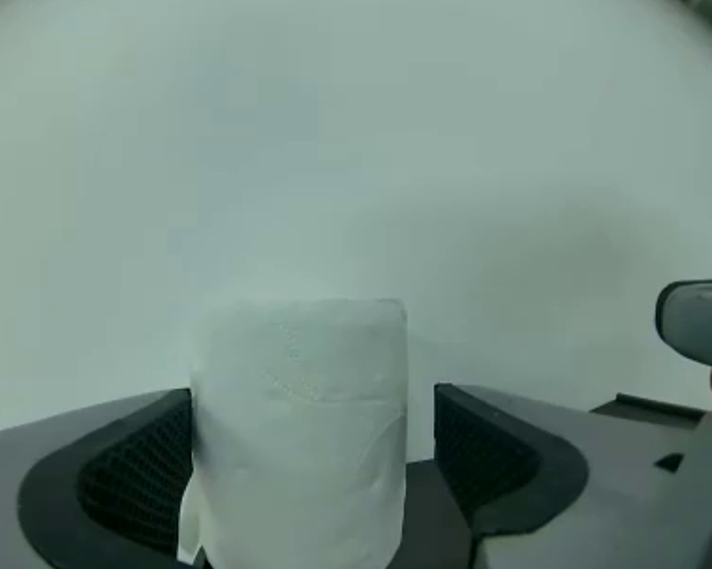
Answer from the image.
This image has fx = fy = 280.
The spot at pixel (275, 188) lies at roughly 8 inches from the camera.
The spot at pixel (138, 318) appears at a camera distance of 7 inches.
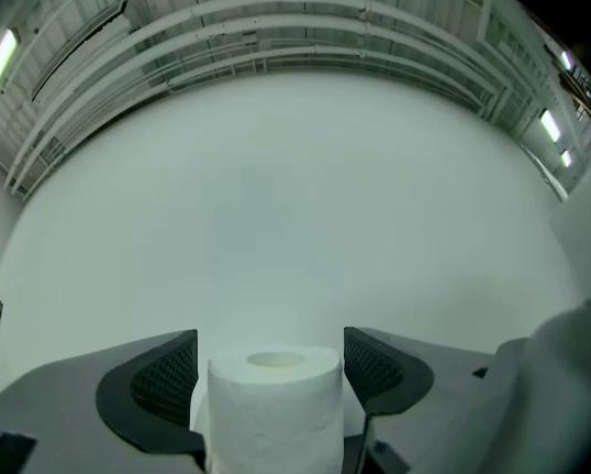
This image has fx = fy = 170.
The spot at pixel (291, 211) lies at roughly 10 inches from the camera.
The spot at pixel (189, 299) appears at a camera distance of 7 inches.
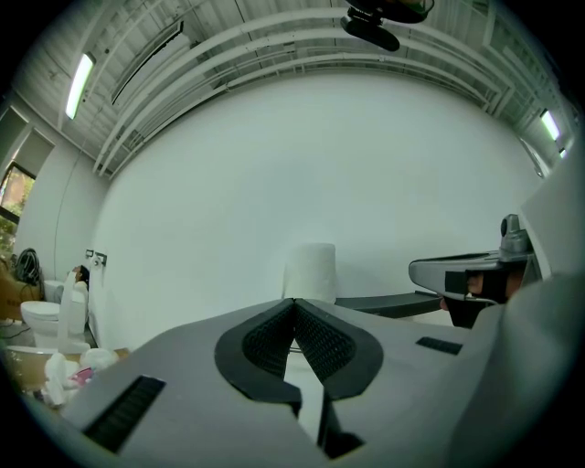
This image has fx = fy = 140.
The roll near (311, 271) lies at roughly 8 inches from the camera.
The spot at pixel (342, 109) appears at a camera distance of 20 inches.
